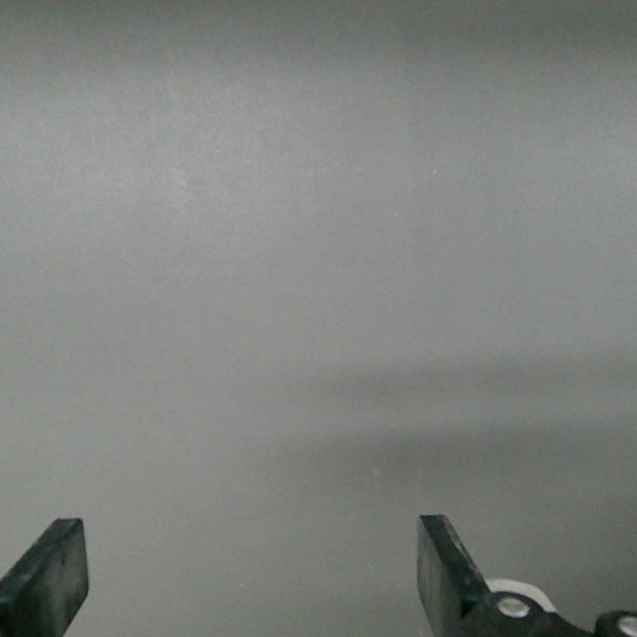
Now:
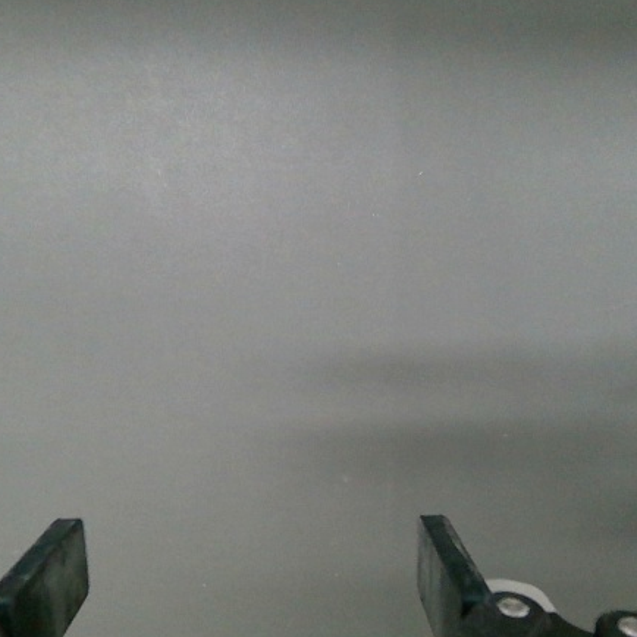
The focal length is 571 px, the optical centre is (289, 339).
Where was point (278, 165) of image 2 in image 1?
[297, 170]
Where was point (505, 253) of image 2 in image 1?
[520, 244]
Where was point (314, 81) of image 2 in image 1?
[329, 89]
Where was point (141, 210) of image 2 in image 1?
[168, 220]
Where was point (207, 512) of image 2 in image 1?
[242, 512]
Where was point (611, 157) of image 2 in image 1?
[617, 147]
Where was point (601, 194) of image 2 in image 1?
[609, 183]
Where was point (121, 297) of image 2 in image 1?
[151, 305]
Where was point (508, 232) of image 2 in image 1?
[522, 224]
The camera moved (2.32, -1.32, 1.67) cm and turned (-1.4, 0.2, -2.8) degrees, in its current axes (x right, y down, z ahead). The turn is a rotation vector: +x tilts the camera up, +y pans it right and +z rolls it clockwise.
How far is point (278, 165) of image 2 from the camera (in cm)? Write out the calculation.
In image 1: (297, 170)
Lens distortion: small
Without the rotation = (297, 170) rotated by (1.4, -0.2, 2.8) degrees = (304, 155)
Parallax in x = 304 - 278 = 26 px
Pixels from centre = 304 - 289 = 15 px
Depth = (focal length · move right - pixels from centre · move ahead) / parallax = (571 · 2.32 - 15 · 1.67) / 26 = (1324.72 - 25.05) / 26 = 1299.67 / 26 = 50.0 cm
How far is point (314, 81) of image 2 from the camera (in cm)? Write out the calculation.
In image 1: (329, 89)
Lens distortion: small
Without the rotation = (329, 89) rotated by (1.4, -0.2, 2.8) degrees = (340, 75)
Parallax in x = 340 - 314 = 26 px
Pixels from centre = 340 - 289 = 51 px
Depth = (focal length · move right - pixels from centre · move ahead) / parallax = (571 · 2.32 - 51 · 1.67) / 26 = (1324.72 - 85.17) / 26 = 1239.55 / 26 = 47.7 cm
